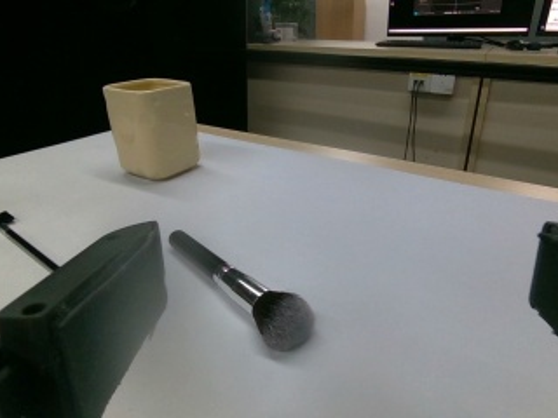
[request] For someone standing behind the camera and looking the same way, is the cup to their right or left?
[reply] Left
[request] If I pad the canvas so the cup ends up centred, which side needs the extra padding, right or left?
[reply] Left
